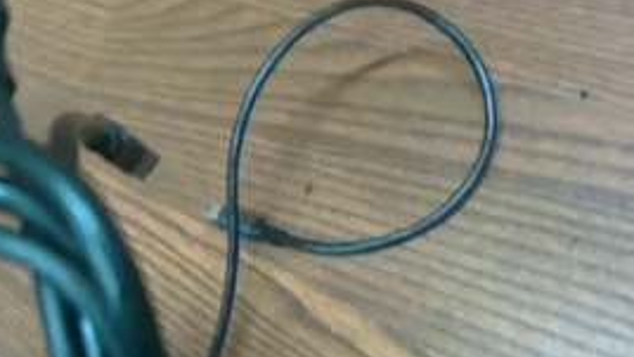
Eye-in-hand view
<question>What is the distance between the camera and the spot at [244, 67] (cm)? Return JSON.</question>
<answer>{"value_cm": 41.0}</answer>
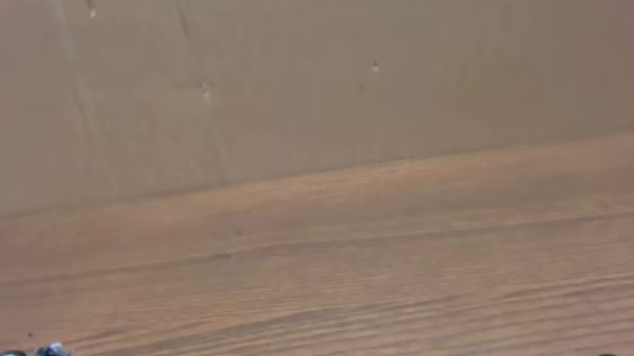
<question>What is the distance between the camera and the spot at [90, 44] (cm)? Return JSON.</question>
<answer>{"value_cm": 60.7}</answer>
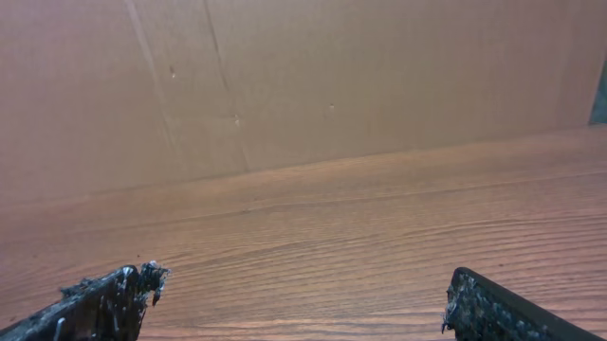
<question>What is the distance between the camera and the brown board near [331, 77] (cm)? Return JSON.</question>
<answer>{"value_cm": 57.3}</answer>
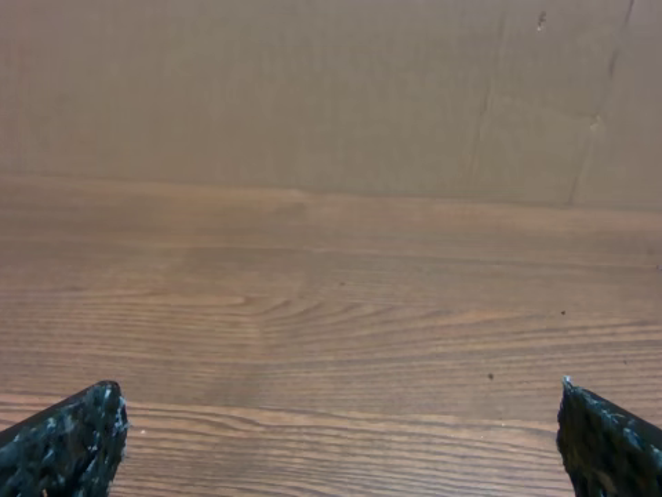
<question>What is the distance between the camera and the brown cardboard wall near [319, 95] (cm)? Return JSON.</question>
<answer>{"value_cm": 56.9}</answer>
